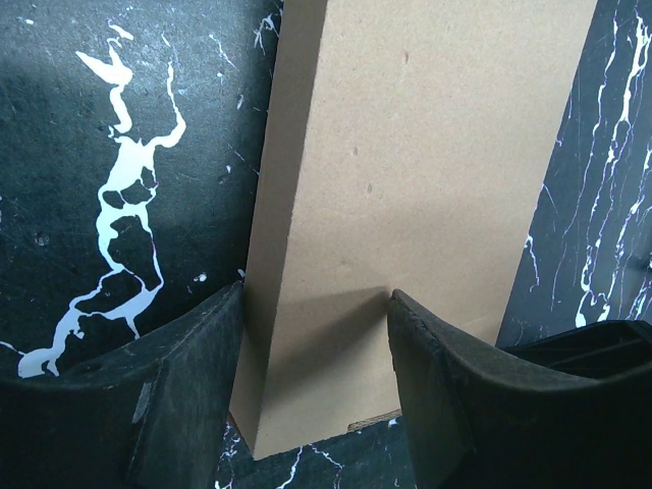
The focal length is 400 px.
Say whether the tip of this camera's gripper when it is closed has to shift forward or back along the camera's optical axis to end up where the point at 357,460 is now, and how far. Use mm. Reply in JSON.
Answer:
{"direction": "forward", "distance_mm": 72}

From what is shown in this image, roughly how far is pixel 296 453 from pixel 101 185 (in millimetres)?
151

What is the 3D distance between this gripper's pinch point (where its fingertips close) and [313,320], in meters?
0.015

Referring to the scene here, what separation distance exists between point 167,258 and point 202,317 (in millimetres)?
34

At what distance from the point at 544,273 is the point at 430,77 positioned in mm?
202

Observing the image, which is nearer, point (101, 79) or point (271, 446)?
point (101, 79)

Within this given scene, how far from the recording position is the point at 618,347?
0.638ft

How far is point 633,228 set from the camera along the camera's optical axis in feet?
1.115

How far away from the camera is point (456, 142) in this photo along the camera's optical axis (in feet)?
0.482

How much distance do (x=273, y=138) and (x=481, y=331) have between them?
0.138 metres

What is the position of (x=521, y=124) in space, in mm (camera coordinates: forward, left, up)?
(164, -84, 51)

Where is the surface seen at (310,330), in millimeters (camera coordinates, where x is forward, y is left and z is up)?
(136, 3, -28)

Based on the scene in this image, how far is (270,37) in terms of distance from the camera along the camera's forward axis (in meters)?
0.130

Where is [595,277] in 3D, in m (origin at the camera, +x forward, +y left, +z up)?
(0.326, -0.229, -0.025)

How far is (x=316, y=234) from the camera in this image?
126 mm

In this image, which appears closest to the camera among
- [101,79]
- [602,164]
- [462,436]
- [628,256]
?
[462,436]

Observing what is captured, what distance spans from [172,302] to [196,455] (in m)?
0.058

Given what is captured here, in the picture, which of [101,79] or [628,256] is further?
[628,256]

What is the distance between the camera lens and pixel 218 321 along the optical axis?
113mm

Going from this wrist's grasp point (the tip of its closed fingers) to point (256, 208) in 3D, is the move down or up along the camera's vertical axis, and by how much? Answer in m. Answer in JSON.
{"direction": "up", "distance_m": 0.032}

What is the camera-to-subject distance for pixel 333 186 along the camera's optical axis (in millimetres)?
124

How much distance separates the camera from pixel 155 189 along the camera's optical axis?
0.125 m

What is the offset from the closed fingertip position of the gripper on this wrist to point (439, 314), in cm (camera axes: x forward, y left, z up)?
(2.3, -5.4, -1.0)

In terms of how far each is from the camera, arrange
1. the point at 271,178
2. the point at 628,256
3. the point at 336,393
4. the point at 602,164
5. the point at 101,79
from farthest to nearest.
1. the point at 628,256
2. the point at 602,164
3. the point at 336,393
4. the point at 271,178
5. the point at 101,79

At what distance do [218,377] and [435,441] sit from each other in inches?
2.37

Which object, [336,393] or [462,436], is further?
[336,393]

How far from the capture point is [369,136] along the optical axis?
12.5 centimetres
